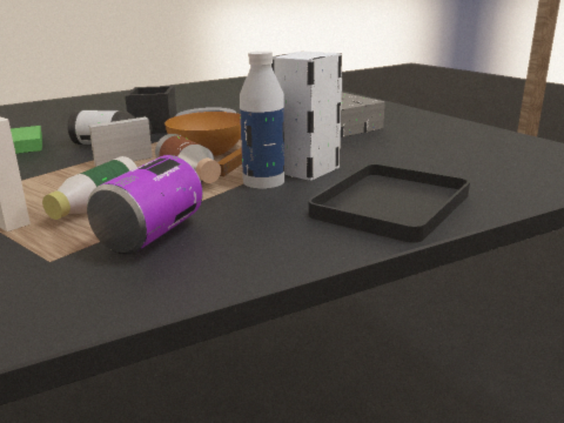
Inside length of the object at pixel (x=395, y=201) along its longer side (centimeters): 16.1
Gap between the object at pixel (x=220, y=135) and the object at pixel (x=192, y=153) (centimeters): 0.8
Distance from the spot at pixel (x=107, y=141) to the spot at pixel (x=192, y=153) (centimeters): 17.2
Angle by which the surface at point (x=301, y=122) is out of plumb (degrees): 0
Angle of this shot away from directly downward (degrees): 67
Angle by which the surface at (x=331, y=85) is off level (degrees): 90
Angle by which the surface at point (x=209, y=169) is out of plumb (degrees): 1
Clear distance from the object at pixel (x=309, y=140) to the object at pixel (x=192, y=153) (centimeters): 8.0
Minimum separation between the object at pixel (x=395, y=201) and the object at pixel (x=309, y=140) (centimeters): 5.0
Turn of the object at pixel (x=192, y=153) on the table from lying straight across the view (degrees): 55
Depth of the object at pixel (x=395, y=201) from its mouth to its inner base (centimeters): 1.5
